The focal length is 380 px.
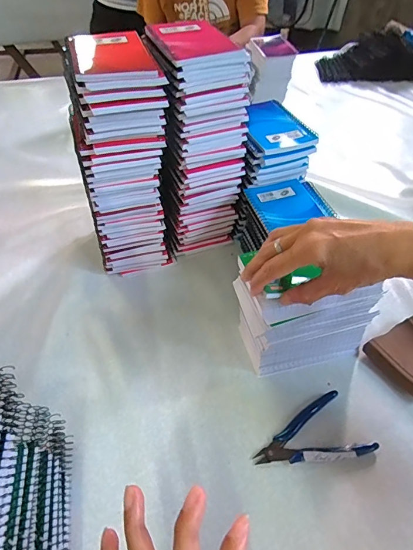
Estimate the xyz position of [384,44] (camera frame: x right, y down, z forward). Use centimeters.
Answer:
(49.2, -63.7, 106.3)

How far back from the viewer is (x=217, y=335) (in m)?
0.506

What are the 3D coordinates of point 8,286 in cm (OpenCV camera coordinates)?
(-29.1, 1.7, 56.5)

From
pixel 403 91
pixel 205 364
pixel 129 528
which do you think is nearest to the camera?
pixel 129 528

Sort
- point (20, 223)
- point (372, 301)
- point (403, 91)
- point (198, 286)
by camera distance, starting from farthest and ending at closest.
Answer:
point (403, 91) > point (20, 223) > point (198, 286) > point (372, 301)

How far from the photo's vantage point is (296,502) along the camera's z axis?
367 millimetres

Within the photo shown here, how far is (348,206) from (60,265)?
1.646 ft

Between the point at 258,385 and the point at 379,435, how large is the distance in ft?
0.447

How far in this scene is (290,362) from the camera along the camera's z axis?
464mm

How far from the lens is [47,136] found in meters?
0.851

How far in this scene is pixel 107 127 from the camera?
416 mm

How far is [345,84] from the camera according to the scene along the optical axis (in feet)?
3.535

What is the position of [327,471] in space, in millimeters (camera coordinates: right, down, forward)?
(121, 196, 384)

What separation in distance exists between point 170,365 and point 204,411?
7.3 centimetres

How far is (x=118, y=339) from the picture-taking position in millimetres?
497

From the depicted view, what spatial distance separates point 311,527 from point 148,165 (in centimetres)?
41.7

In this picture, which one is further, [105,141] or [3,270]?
[3,270]

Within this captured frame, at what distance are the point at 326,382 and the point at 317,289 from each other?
0.571 feet

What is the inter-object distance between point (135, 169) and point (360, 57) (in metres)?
0.963

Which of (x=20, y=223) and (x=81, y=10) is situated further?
(x=81, y=10)

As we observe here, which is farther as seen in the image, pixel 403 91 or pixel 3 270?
pixel 403 91

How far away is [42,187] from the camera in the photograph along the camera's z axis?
2.381 ft

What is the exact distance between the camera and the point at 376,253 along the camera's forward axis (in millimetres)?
296
